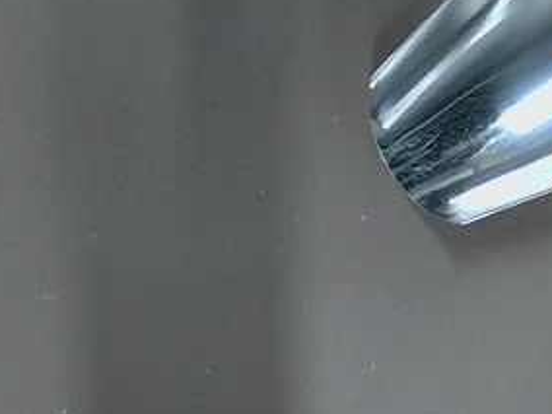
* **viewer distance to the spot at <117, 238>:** 0.398m
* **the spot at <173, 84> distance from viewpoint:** 0.394m
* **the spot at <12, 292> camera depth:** 0.405m
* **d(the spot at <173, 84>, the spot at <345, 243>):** 0.099m
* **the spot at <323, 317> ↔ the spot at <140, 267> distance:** 0.081m
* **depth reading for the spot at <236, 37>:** 0.390m
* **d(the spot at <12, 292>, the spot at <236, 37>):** 0.146m
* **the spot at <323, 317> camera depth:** 0.383m
